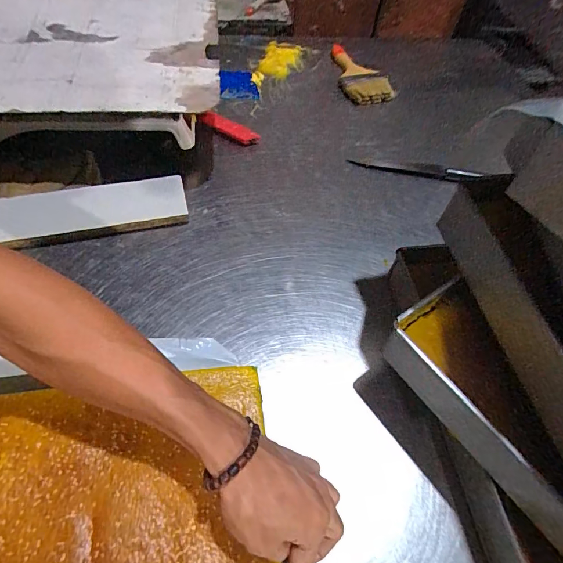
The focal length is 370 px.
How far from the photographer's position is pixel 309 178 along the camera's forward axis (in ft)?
2.079

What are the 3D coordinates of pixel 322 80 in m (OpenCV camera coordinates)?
(0.089, -0.430, 0.802)

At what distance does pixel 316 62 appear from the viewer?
0.843 metres

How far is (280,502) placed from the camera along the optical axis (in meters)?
0.270

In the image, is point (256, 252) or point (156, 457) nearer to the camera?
point (156, 457)

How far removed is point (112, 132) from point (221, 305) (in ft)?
1.061

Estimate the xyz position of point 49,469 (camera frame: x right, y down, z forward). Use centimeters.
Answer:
(-20.9, 16.9, 33.7)

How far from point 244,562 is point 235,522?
87 mm

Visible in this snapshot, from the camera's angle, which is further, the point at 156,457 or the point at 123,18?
the point at 123,18

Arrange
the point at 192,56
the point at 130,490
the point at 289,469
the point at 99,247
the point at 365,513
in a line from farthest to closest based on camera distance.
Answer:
the point at 192,56
the point at 99,247
the point at 365,513
the point at 130,490
the point at 289,469

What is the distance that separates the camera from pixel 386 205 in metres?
0.616

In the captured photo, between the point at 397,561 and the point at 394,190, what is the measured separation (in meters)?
0.509

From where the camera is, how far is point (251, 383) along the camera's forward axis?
39.9cm

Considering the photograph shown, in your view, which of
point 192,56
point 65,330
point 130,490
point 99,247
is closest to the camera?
point 65,330

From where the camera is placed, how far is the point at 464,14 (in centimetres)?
78.8

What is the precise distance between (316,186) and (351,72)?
34.4cm

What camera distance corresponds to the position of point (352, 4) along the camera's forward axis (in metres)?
1.659

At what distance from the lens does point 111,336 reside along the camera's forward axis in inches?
10.52

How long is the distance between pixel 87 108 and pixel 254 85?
0.395 metres

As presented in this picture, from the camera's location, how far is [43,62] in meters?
0.533

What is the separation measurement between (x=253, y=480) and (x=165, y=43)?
2.114 feet

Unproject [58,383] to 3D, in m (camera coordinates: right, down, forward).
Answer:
(-0.159, 0.073, 0.267)

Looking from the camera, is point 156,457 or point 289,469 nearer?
point 289,469
